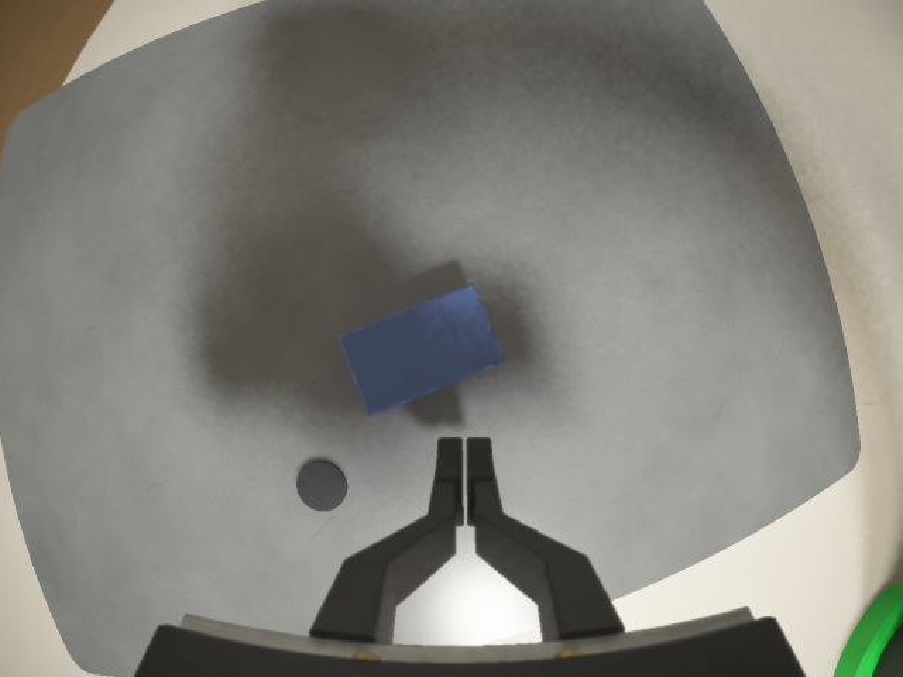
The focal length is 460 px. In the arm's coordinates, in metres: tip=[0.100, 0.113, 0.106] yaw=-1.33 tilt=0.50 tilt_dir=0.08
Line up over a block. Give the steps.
Block: at (421, 349)
Going straight down, the gripper lands at: (458, 450)
Gap right in the image ≈ -0.012 m
Gap up in the image ≈ 0.034 m
Image right, in the arm's axes = (cos(yaw), sin(yaw)) = (cos(-1.33), sin(-1.33)) = (0.238, -0.971)
Image up, in the arm's axes = (-sin(yaw), cos(yaw)) = (0.971, 0.238)
Move = gap right * image right + gap up * image up = -0.012 * (0.238, -0.971) + 0.034 * (0.971, 0.238) = (0.030, 0.020) m
New position = tip + move = (0.100, 0.113) + (0.030, 0.020) = (0.130, 0.133) m
Length of the move = sqrt(0.030^2 + 0.020^2) = 0.036 m
Lined up before moving (within 0.02 m)? 0.036 >= 0.02, so no
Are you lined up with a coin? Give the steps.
Coin: at (322, 485)
Going straight down, the gripper lands at: (458, 450)
Gap right in the image ≈ -0.047 m
Gap up in the image ≈ -0.013 m
Image right, in the arm's axes = (cos(yaw), sin(yaw)) = (cos(-1.33), sin(-1.33)) = (0.238, -0.971)
Image up, in the arm's axes = (-sin(yaw), cos(yaw)) = (0.971, 0.238)
Move = gap right * image right + gap up * image up = -0.047 * (0.238, -0.971) + (-0.013) * (0.971, 0.238) = (-0.024, 0.043) m
New position = tip + move = (0.100, 0.113) + (-0.024, 0.043) = (0.076, 0.156) m
Length of the move = sqrt((-0.024)^2 + 0.043^2) = 0.049 m
Lined up (within 0.02 m)? 0.049 >= 0.02, so no
